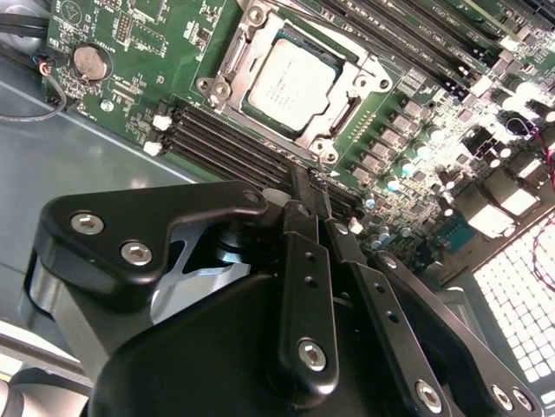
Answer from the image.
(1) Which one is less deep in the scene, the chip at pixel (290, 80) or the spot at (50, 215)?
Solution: The spot at (50, 215)
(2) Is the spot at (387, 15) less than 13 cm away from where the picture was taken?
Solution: Nope
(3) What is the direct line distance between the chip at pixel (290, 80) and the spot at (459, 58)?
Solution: 9.3 cm
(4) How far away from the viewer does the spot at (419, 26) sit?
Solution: 18.2 cm
